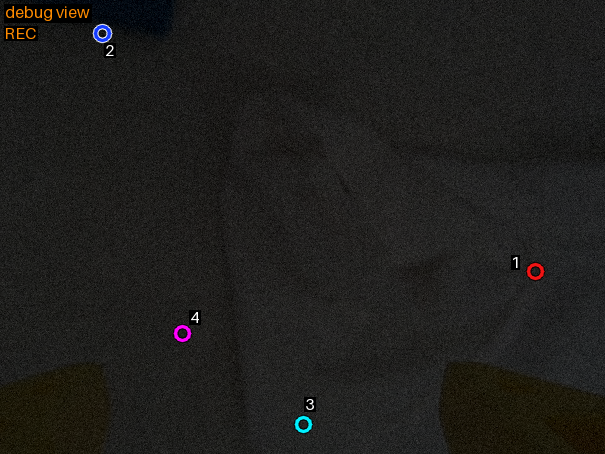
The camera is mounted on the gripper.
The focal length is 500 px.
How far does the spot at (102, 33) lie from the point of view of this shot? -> 25 cm
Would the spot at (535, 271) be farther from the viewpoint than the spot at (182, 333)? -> yes
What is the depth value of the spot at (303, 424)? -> 24 cm
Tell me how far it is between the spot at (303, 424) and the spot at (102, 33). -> 22 cm
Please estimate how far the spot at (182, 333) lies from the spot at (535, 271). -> 20 cm
